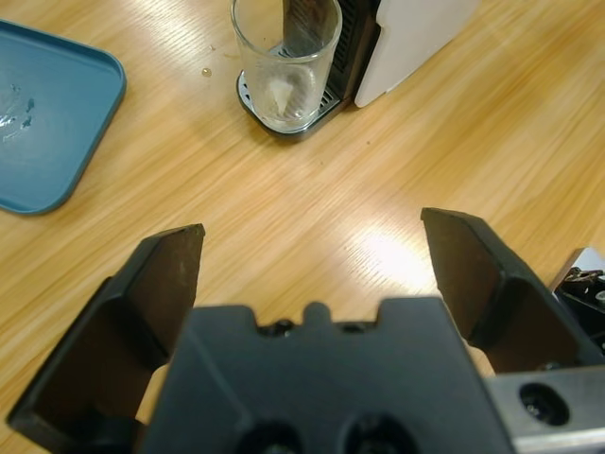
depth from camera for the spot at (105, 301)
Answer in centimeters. Approximately 7.0 cm.
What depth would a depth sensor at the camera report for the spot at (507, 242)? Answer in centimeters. Approximately 29.6 cm.
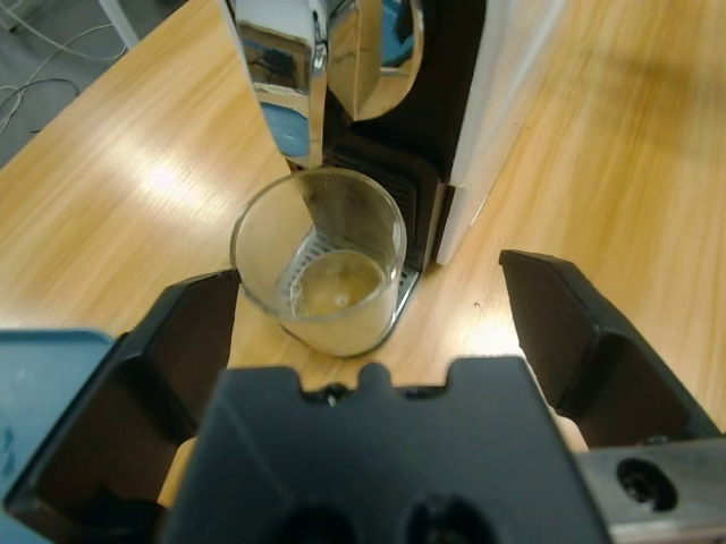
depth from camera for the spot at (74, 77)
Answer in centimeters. Approximately 152.5 cm.
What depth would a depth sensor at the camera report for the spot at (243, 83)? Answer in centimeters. Approximately 33.6 cm.
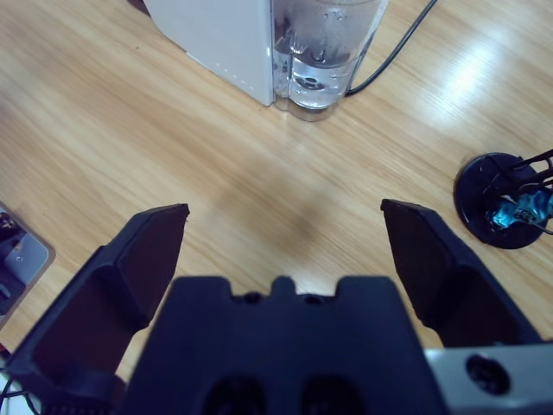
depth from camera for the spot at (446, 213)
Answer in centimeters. Approximately 28.9 cm.
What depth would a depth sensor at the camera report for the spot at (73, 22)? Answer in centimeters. Approximately 32.1 cm.
